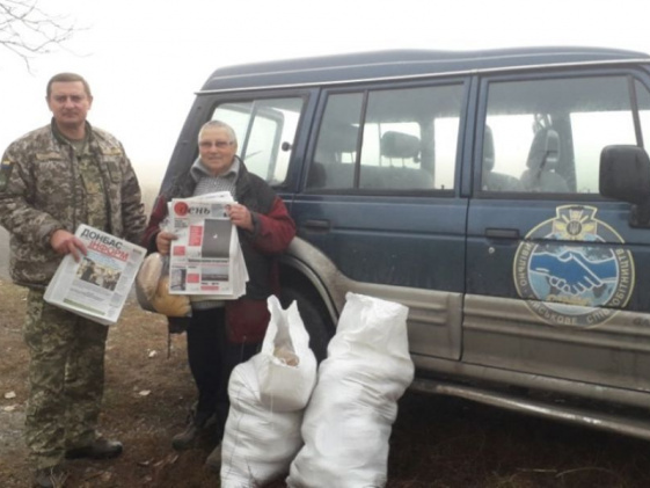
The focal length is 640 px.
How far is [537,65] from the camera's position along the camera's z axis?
3042 millimetres

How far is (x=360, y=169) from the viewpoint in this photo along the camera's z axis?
11.6ft

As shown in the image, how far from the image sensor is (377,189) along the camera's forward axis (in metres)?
3.46

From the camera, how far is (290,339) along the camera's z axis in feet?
10.0

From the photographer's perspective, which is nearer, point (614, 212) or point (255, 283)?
point (614, 212)

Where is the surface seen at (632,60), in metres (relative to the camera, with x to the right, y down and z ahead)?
(1.37, -0.82, 2.80)

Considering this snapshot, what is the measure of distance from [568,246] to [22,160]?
2562 mm

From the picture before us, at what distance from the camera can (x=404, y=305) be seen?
3.27m

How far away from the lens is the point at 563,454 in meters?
3.19

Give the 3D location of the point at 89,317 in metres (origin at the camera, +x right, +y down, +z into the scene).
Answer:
(-1.13, 0.35, 3.18)

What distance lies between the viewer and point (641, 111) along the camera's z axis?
2.78 m

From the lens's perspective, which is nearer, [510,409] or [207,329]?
[510,409]

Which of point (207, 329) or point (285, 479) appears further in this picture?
point (207, 329)

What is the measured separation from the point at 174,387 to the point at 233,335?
1.37 metres

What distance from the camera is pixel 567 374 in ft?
9.39

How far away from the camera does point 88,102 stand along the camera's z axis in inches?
129

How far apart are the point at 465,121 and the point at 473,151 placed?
0.55ft

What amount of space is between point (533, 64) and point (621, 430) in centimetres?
172

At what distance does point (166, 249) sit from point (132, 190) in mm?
481

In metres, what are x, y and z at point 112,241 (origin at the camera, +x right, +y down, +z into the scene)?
(-1.04, -0.01, 3.24)

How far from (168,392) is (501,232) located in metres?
2.62
